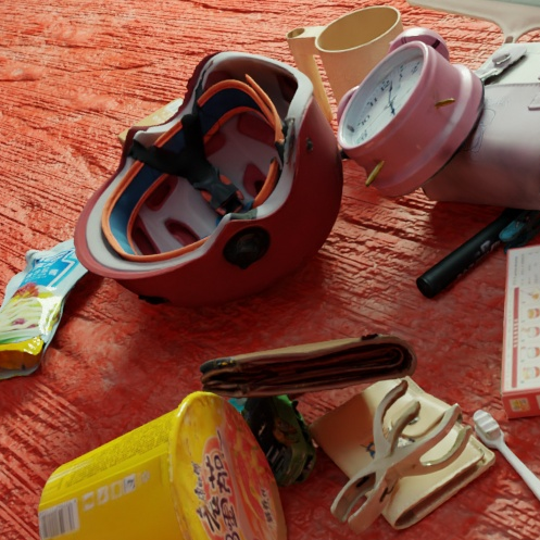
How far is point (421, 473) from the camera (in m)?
0.656
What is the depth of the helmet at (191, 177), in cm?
85.7
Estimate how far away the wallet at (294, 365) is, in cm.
65.9
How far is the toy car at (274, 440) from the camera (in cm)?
70.2
